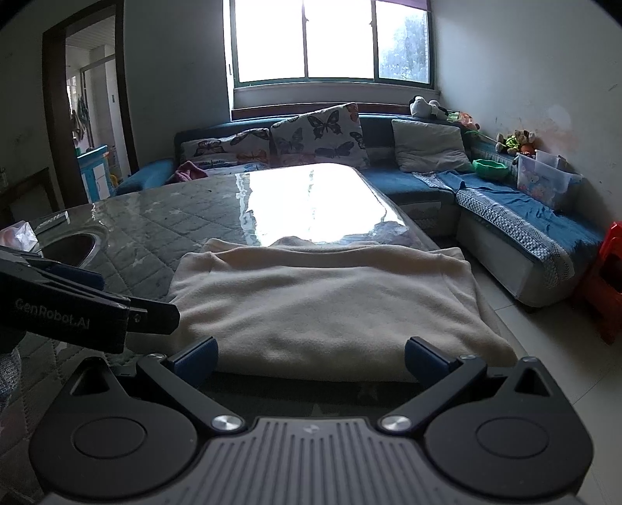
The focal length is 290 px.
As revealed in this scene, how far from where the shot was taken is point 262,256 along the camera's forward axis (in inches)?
11.39

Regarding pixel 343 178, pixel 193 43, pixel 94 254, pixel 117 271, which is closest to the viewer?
pixel 117 271

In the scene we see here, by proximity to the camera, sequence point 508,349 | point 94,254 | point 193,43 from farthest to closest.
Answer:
point 193,43, point 94,254, point 508,349

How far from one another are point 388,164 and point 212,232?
1.863 m

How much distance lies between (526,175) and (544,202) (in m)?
0.218

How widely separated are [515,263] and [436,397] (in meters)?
1.423

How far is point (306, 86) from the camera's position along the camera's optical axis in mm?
2285

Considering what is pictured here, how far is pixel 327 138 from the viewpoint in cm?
177.6

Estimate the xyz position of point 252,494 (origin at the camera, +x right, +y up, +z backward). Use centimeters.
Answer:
(-1.1, -4.1, -4.0)

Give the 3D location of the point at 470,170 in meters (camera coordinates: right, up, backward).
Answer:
(1.137, 0.710, -1.750)

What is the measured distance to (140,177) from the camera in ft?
4.264

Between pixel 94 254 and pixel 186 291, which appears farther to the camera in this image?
pixel 94 254

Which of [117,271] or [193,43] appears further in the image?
[193,43]

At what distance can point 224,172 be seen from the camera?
1.588 metres

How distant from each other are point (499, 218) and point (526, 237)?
0.205 meters

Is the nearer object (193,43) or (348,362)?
(348,362)

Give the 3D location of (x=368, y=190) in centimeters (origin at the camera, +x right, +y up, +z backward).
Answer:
(10.1, 14.0, -49.2)

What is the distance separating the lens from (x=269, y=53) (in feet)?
7.071

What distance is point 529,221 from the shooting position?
110.7 cm

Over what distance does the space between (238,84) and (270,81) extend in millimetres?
308

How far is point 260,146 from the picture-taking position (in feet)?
5.761

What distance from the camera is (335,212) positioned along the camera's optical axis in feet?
1.366

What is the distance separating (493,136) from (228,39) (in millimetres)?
2308
